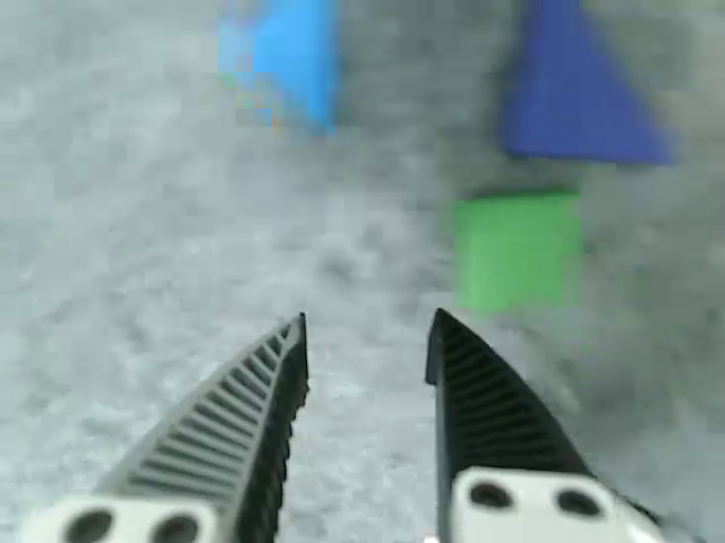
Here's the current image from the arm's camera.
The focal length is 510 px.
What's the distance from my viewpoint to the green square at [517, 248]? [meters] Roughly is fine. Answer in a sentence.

The z-distance from the camera to the green square at [517, 248] is 0.15 meters.

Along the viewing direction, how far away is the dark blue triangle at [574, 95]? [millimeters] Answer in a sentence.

The distance from the camera to the dark blue triangle at [574, 95] is 137 millimeters.

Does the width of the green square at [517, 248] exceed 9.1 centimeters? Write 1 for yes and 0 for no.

0

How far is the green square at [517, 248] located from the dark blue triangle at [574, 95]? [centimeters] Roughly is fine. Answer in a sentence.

The 3D distance between the green square at [517, 248] and the dark blue triangle at [574, 95] comes to 4 centimeters.

